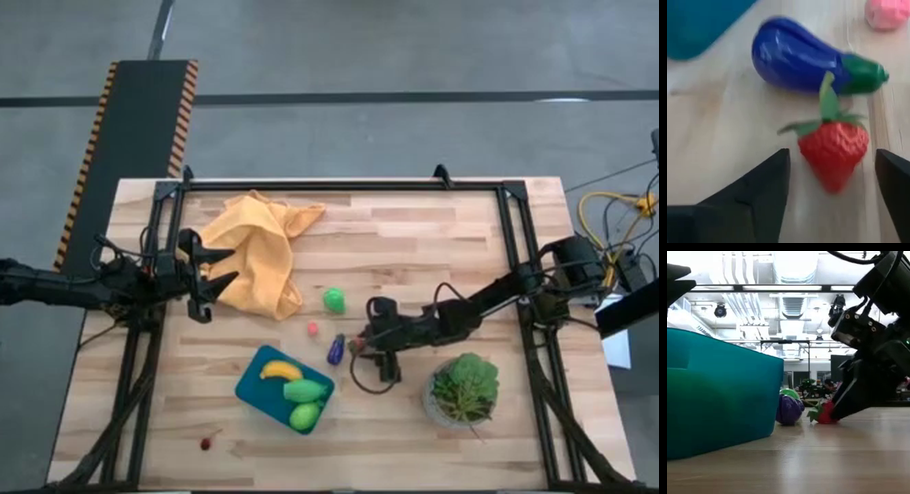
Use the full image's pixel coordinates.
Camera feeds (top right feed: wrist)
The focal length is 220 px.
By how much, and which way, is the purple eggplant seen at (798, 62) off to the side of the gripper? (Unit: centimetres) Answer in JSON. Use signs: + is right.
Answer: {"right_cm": -2.0}
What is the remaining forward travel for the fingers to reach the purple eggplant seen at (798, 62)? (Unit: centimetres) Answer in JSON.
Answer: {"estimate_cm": 2.0}
